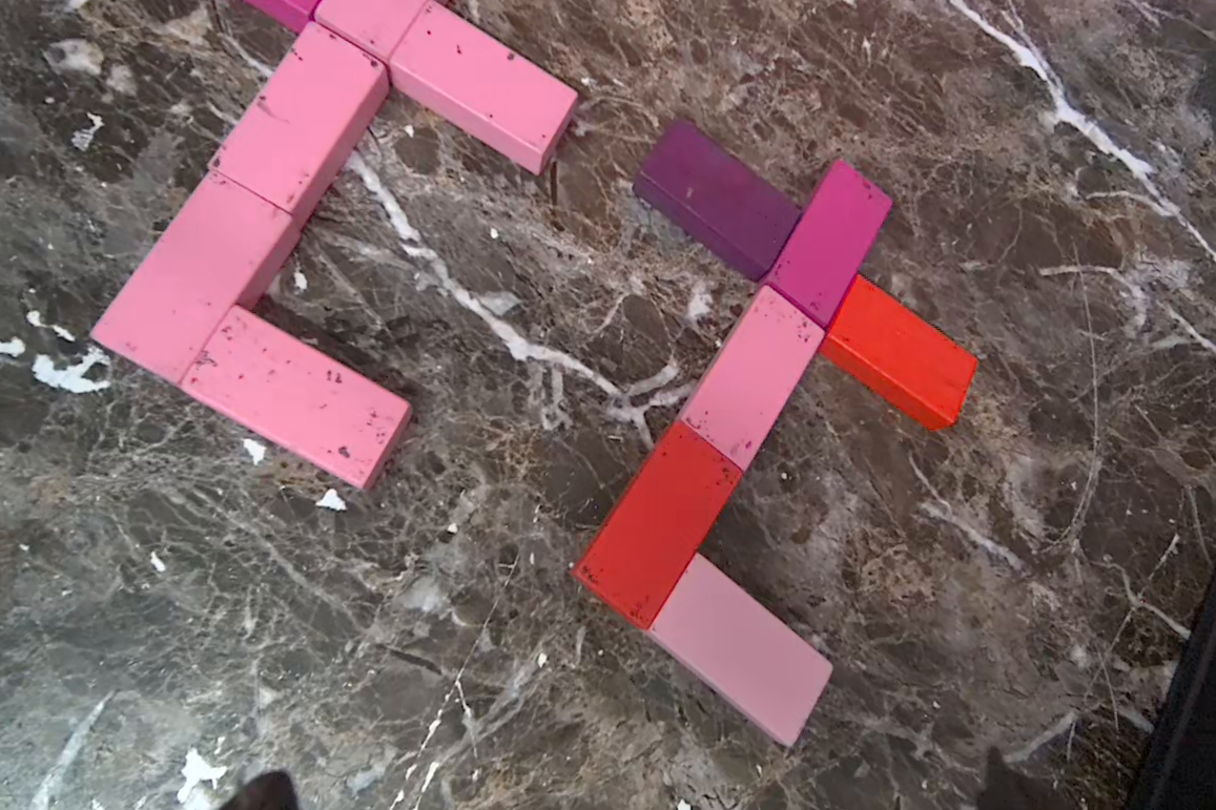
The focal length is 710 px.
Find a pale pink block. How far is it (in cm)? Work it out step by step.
Position in the image: (722, 636)
Opposite edges: (671, 593), (812, 708)
Size in pixels = √((812 - 671)² + (708 - 593)²) = 182 px
True size ≈ 6.0 cm
Distance from the camera = focal length × true size / size in pixels = 710 × 6.0 / 182 = 23.4 cm
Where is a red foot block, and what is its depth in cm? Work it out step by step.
Position in the image: (632, 565)
Opposite edges: (608, 603), (711, 448)
Size in pixels = √((711 - 608)² + (603 - 448)²) = 186 px
True size ≈ 6.0 cm
Distance from the camera = focal length × true size / size in pixels = 710 × 6.0 / 186 = 22.9 cm
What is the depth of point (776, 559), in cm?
26.0
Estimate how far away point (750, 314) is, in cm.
26.2
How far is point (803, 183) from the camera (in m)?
0.294
